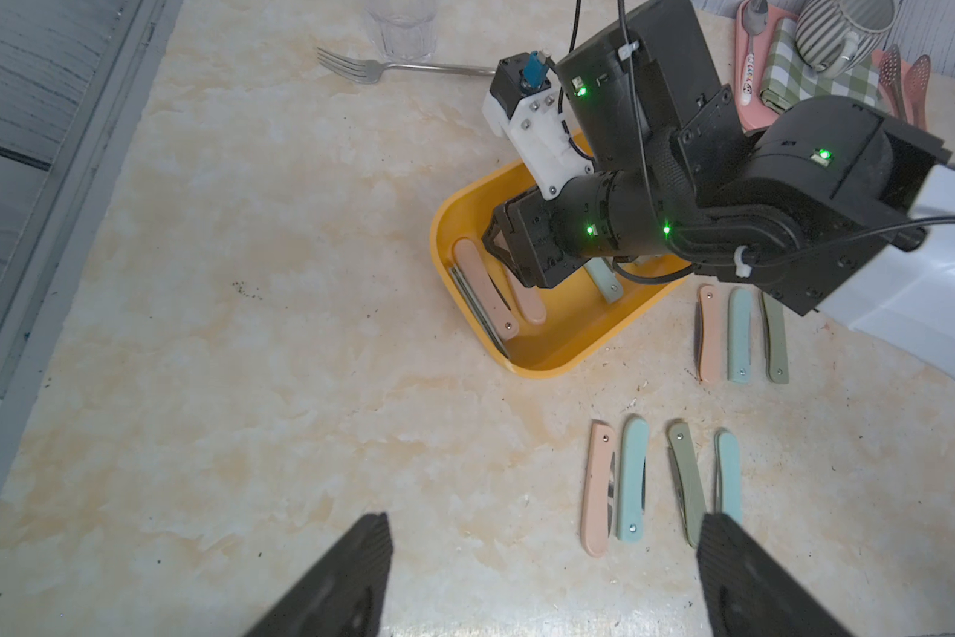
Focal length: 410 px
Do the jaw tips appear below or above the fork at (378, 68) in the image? below
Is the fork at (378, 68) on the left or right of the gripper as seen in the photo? left
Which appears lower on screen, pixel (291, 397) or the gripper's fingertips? the gripper's fingertips
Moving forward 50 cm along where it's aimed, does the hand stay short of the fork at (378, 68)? nope
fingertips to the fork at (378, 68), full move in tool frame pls left by 15.4 cm, up by 8.8 cm, forward by 40.6 cm
